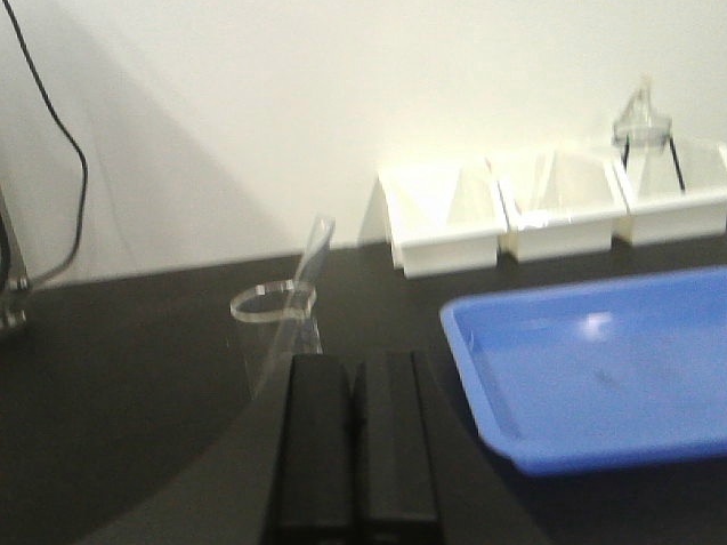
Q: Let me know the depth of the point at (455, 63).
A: 90cm
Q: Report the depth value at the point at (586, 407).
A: 45cm
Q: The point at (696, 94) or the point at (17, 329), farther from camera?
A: the point at (696, 94)
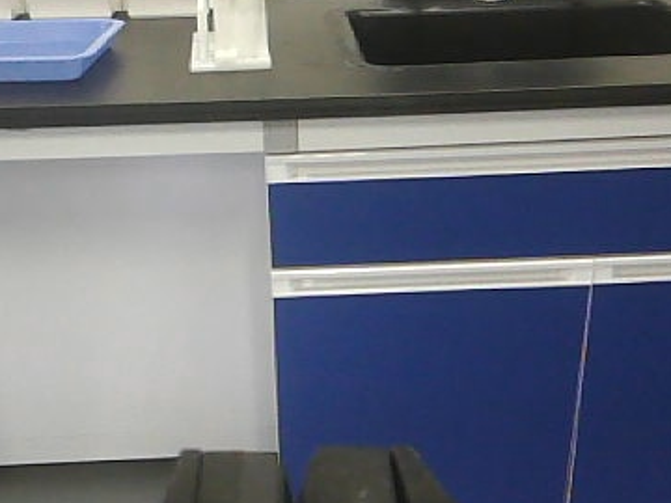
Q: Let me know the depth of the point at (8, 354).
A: 154cm
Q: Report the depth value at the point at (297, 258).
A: 111cm
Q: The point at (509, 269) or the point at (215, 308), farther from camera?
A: the point at (215, 308)
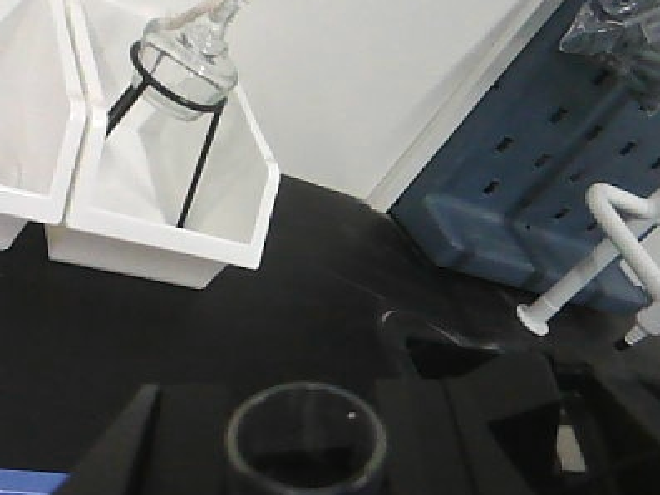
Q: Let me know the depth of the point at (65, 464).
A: 47cm
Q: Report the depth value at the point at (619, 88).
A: 93cm
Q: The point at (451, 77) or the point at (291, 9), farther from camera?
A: the point at (451, 77)
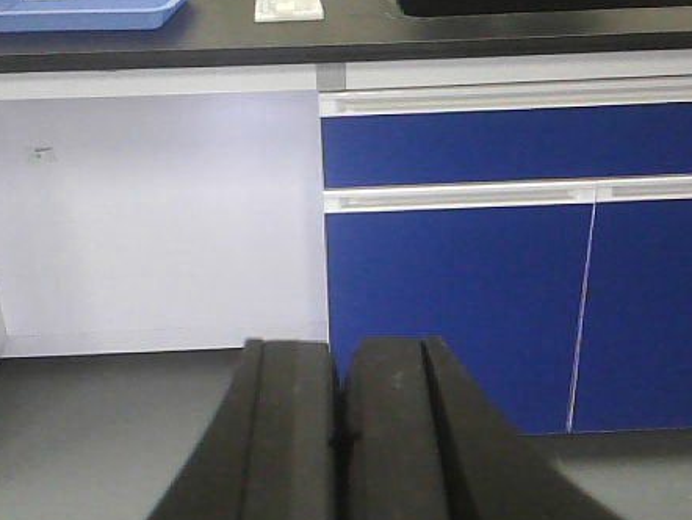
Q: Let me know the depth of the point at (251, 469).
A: 9cm
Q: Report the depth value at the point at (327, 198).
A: 111cm
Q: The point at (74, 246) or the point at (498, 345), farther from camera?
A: the point at (74, 246)
